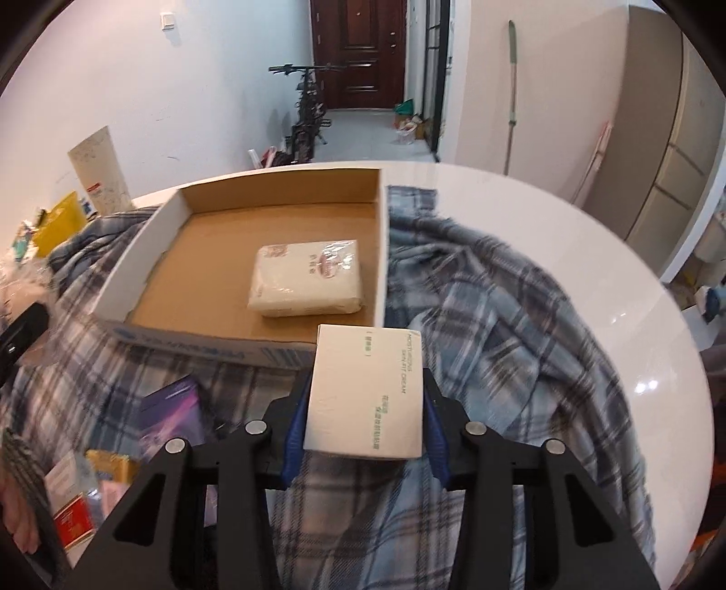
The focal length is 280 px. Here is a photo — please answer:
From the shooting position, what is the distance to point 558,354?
0.147 metres

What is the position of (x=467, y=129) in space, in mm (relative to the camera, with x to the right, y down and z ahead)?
(509, -840, 1092)

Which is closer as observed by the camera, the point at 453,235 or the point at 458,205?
the point at 453,235

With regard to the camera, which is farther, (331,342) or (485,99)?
(485,99)

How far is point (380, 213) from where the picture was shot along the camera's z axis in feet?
0.650

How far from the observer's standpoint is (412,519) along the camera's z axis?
0.109m

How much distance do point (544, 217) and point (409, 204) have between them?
0.186 meters

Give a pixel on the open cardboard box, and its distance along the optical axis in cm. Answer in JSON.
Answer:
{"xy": [136, 268], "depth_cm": 20.6}

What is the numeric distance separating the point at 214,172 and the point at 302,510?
1.563m

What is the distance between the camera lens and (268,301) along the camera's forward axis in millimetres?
176

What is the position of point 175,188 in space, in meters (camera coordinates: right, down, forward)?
(-0.317, -0.196, 0.368)

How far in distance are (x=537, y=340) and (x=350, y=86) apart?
13.268 ft

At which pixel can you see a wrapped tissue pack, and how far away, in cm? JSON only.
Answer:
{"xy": [308, 276], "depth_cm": 18.4}

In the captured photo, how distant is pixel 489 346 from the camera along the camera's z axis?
160 mm

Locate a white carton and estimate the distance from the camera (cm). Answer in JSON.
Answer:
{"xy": [366, 391], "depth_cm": 9.8}

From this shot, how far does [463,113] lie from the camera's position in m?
1.033

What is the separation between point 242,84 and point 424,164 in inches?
67.84

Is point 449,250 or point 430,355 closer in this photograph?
point 430,355

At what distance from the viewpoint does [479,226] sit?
0.273 meters

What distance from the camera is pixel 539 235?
26.8 cm
